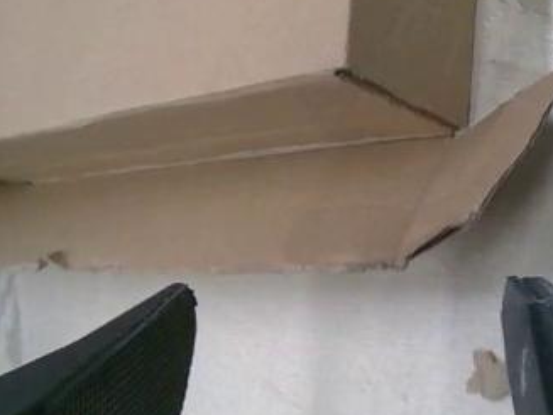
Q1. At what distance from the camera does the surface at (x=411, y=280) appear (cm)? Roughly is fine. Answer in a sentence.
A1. Looking through the camera, the surface at (x=411, y=280) is about 22 cm away.

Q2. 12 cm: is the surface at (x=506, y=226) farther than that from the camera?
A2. Yep.

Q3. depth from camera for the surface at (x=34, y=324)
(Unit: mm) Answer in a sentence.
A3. The surface at (x=34, y=324) sits 361 mm from the camera.

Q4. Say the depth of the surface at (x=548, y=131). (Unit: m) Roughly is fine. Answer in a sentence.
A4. The surface at (x=548, y=131) lies at roughly 0.20 m from the camera.

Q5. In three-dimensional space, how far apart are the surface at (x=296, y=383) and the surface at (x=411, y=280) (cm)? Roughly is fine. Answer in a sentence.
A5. The straight-line distance between the surface at (x=296, y=383) and the surface at (x=411, y=280) is 6 cm.

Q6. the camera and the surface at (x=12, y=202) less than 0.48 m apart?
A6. Yep.

